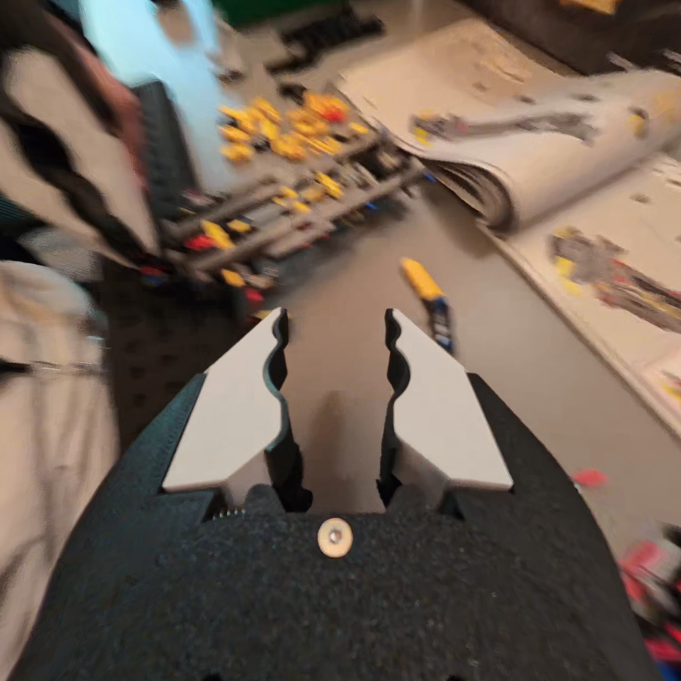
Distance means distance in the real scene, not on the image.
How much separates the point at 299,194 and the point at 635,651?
24.8 centimetres

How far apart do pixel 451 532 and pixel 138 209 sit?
21.8 cm

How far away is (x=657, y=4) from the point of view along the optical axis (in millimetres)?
251

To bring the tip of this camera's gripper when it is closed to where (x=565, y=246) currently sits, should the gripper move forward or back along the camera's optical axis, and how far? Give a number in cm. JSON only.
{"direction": "forward", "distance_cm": 8.6}

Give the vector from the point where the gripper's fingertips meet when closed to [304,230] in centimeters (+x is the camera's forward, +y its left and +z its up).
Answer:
(5.7, 2.6, 6.5)

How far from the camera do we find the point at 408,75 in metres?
0.33

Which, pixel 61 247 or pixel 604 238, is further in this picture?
pixel 61 247

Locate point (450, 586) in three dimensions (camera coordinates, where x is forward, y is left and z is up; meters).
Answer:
(0.044, -0.017, -0.038)

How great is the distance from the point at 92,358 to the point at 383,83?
1.347 ft

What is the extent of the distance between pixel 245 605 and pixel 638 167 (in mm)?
412

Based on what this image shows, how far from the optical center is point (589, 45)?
298 mm

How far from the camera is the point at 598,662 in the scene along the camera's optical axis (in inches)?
1.47

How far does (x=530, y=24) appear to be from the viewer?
0.33 meters

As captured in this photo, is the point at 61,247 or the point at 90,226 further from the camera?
the point at 61,247

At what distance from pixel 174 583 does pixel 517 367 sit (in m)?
0.23

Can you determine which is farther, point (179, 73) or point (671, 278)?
point (179, 73)

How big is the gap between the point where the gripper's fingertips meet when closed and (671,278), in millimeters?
272

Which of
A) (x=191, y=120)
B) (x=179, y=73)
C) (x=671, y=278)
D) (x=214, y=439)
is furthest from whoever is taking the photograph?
(x=179, y=73)

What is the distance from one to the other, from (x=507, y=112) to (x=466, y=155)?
0.10 meters

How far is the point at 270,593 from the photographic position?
43 mm

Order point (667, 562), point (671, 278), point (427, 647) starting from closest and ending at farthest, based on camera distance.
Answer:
point (427, 647) < point (667, 562) < point (671, 278)

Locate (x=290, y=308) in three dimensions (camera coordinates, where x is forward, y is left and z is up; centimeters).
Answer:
(23.7, 4.1, 2.7)

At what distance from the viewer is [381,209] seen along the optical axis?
0.27 metres

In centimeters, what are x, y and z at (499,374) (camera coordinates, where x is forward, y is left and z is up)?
(20.9, -11.6, -2.5)

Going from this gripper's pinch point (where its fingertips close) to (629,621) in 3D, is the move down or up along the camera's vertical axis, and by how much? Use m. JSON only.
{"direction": "down", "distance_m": 0.058}

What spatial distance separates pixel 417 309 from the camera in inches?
9.11

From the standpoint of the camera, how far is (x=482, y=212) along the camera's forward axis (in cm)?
24.5
